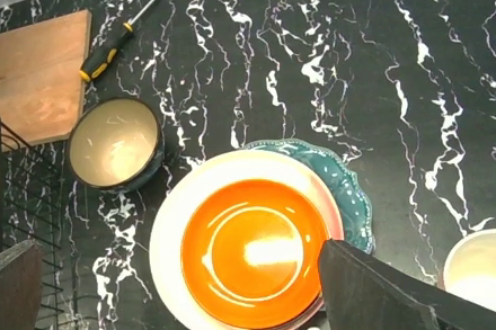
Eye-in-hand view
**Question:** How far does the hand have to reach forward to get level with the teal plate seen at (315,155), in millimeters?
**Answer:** About 290 mm, forward only.

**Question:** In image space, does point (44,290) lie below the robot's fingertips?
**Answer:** Yes.

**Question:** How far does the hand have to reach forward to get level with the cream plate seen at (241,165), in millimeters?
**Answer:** 288 mm ahead.

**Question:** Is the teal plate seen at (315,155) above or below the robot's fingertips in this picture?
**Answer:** In the picture, the teal plate seen at (315,155) is above the robot's fingertips.

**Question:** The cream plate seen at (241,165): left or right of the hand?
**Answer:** That's right.

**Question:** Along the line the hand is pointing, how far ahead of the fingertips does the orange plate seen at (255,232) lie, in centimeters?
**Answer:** Approx. 20.5 cm.

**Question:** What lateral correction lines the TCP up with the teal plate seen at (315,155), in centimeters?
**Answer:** It's 14.6 cm right.

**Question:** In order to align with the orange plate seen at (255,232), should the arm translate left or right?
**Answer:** That's right.

